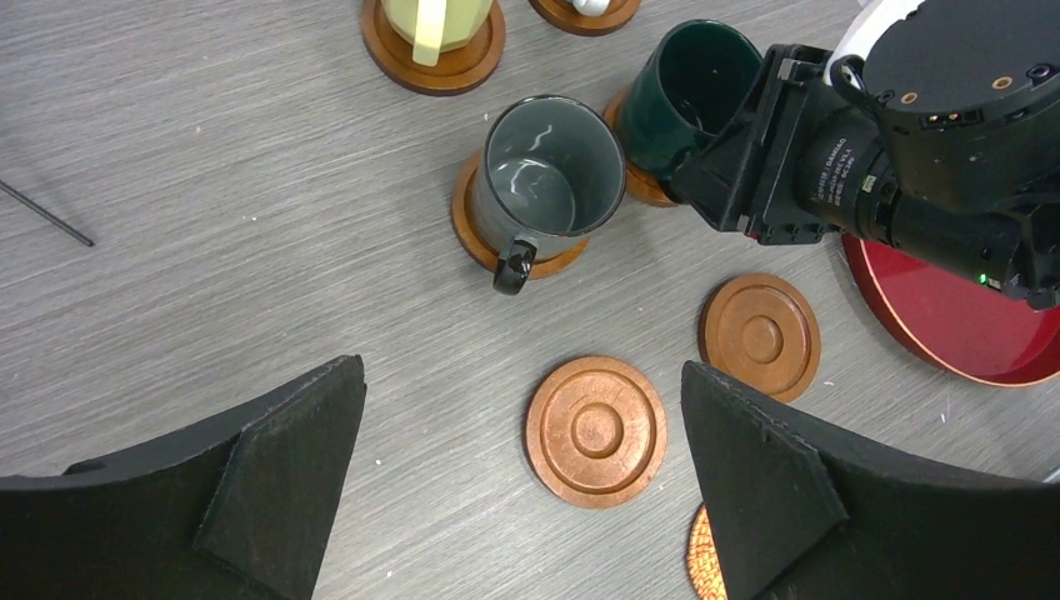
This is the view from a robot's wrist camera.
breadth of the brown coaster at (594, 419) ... 108mm
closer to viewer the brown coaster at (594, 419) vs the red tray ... The brown coaster
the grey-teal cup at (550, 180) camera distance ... 407mm
